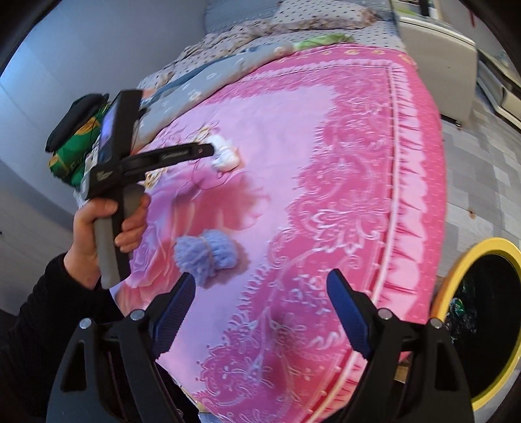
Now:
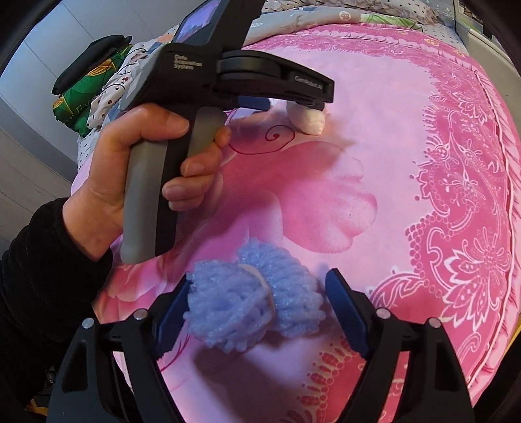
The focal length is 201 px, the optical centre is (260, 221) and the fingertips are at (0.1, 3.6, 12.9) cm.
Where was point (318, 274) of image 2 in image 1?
[240, 240]
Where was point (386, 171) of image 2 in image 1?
[278, 179]
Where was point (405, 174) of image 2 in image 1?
[290, 177]
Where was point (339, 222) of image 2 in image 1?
[249, 212]
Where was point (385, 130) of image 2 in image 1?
[286, 151]
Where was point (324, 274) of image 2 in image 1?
[243, 239]
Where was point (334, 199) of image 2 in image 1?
[248, 202]
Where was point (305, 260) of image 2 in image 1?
[232, 235]
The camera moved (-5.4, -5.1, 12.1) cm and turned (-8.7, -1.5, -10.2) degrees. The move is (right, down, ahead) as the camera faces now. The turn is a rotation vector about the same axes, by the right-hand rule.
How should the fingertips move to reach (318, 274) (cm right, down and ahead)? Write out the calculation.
In image 1: (240, 240)
Lens distortion: small
Corrected for the turn = (240, 240) rotated by (8.7, 1.5, 10.2) degrees = (245, 206)
Shift in x = 245 - 318 = -73 px
Pixels from centre = 245 - 260 = -15 px
Depth = (focal length * move right - pixels from centre * move ahead) / shift = (201 * (-5.4) - (-15) * 12.1) / (-73) = (-1085.4 - (-181.5)) / (-73) = -903.9 / (-73) = 12.4 cm
Right of the camera ≈ 3.8 cm
Down from the camera ≈ 3.4 cm
From the fingertips = (right, down, depth) - fingertips = (3.8, 3.4, 12.4) - (0.1, 3.6, 12.9) = (3.7, -0.2, -0.5) cm
Between the fingers? maybe
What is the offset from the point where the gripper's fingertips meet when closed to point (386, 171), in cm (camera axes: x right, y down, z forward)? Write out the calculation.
In image 1: (278, 179)
Lens distortion: too large to triangulate
Depth ≈ 13.2 cm
Right of the camera ≈ 9.9 cm
Down from the camera ≈ -4.0 cm
From the fingertips = (right, down, depth) - fingertips = (9.9, -4.0, 13.2) - (0.1, 3.6, 12.9) = (9.8, -7.6, 0.3) cm
Between the fingers? no
